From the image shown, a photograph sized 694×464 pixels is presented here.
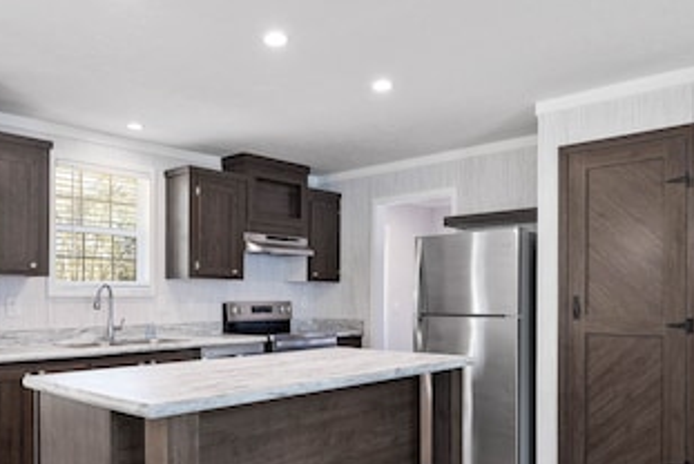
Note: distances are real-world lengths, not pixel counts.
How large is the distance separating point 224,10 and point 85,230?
96.7 inches

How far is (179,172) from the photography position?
4959 millimetres

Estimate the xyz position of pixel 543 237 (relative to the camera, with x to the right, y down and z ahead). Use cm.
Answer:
(120, 6, 405)

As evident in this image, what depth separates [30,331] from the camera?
4.09 m

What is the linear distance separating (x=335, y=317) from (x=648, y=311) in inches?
123

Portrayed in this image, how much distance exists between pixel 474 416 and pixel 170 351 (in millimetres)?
2134

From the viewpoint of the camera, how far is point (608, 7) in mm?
2870

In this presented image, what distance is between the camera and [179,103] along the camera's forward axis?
3.96m

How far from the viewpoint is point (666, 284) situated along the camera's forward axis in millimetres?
3596

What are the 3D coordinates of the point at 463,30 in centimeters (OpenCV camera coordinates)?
(51, -89, 306)

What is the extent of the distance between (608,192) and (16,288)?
3793mm

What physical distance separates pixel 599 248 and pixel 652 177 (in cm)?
47

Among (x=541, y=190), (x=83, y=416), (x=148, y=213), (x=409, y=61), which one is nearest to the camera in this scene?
(x=83, y=416)

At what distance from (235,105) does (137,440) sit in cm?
254

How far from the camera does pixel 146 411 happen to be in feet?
5.45

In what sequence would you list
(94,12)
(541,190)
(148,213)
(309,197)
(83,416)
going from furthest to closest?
(309,197) → (148,213) → (541,190) → (94,12) → (83,416)

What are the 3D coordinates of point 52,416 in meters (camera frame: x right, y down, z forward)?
(-1.11, 0.70, 2.21)

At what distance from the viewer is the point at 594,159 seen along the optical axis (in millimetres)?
3912

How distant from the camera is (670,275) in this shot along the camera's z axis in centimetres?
359

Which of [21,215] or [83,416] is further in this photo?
[21,215]

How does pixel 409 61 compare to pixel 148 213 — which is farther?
pixel 148 213

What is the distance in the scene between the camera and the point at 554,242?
3987mm

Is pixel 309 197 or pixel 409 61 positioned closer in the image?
pixel 409 61
